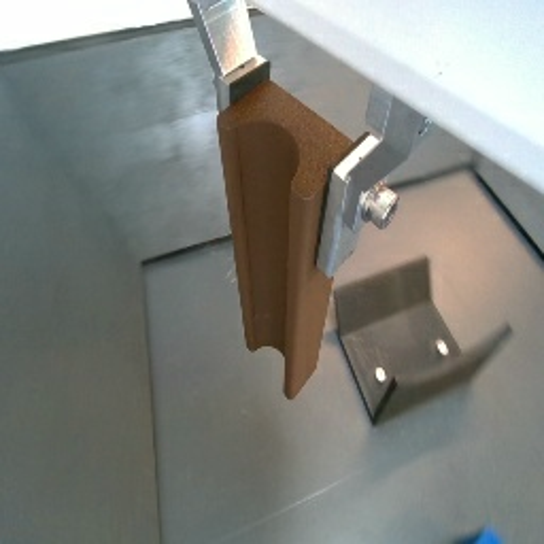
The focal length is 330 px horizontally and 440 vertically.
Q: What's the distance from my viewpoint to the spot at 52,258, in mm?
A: 317 millimeters
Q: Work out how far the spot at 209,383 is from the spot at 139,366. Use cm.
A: 7.3 centimeters
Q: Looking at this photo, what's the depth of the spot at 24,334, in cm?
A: 26.6 centimeters
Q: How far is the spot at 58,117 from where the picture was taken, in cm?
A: 38.3 centimeters
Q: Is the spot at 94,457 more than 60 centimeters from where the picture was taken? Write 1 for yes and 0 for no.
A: 0
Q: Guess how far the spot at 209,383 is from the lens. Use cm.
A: 34.8 centimeters
